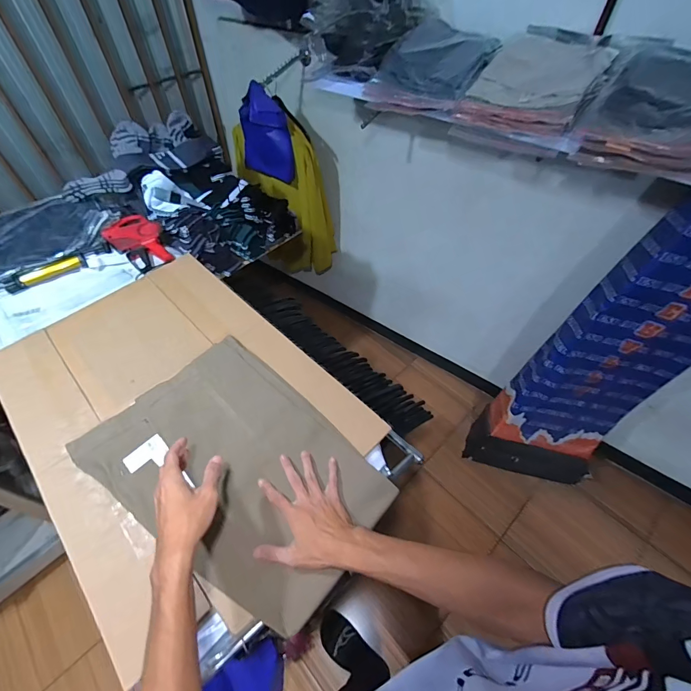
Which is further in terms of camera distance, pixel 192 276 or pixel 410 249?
pixel 410 249

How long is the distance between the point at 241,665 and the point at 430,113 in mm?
1376

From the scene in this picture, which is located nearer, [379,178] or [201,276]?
[201,276]

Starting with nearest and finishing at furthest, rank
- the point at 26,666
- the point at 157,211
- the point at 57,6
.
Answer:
the point at 157,211
the point at 26,666
the point at 57,6

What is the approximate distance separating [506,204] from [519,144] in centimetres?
50.3

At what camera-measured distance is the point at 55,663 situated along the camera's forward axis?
1212 mm

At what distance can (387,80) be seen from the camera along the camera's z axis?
1035mm

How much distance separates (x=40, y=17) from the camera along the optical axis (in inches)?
55.90

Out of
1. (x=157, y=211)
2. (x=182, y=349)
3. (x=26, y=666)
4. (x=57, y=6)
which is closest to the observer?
(x=182, y=349)

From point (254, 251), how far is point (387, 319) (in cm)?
97.7

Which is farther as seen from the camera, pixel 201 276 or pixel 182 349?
pixel 201 276

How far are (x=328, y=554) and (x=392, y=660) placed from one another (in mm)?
1060

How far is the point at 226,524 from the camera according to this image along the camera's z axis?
0.56m

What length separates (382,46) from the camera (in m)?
1.06

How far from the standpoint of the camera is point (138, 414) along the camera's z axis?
26.64 inches

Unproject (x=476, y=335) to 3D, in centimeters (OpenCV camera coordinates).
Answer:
(60.1, -4.7, 164.6)

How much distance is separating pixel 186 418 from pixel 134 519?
17.4 cm

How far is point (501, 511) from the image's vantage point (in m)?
1.48

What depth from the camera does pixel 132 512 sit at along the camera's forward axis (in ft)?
1.88

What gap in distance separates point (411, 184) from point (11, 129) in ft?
5.70

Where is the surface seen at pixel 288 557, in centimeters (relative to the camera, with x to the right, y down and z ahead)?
(-8.2, 30.5, 51.6)

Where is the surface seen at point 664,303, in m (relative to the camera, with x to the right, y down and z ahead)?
(0.889, -0.118, 1.000)

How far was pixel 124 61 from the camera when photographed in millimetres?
1671
